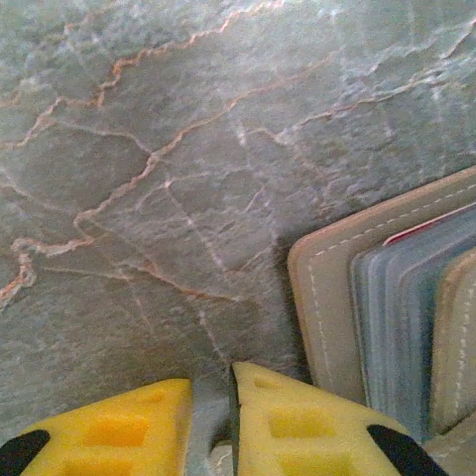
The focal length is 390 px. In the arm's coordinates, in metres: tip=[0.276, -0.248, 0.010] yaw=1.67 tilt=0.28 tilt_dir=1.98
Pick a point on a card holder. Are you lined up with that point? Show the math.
Card holder: pixel (326, 298)
Spot straight below the gripper: (207, 383)
Offset right in the image ≈ 0.025 m
Offset up in the image ≈ 0.023 m
Image right, in the arm's axes = (cos(yaw), sin(yaw)) = (cos(1.67), sin(1.67)) = (-0.099, 0.995)
Image up, in the arm's axes = (-sin(yaw), cos(yaw)) = (-0.995, -0.099)
Move = offset right × image right + offset up × image up = 0.025 × (-0.099, 0.995) + 0.023 × (-0.995, -0.099) = (-0.025, 0.023) m
Goal = tip + move = (0.276, -0.248) + (-0.025, 0.023) = (0.251, -0.225) m
Distance to move = √((-0.025)² + 0.023²) = 0.034 m
Lined up (within 0.02 m)? 0.034 ≥ 0.02, so no
